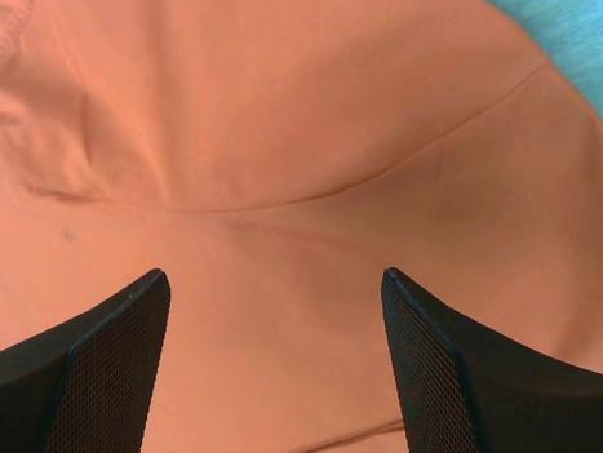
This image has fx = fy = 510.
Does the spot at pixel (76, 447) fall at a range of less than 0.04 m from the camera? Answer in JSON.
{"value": false}

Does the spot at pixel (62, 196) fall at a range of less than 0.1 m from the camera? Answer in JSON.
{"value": false}

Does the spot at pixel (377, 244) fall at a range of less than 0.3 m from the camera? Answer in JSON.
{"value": true}

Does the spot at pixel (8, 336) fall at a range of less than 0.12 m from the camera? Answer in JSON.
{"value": false}

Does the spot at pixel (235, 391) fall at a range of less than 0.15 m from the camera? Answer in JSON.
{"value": false}

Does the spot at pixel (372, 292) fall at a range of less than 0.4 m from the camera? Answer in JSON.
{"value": true}

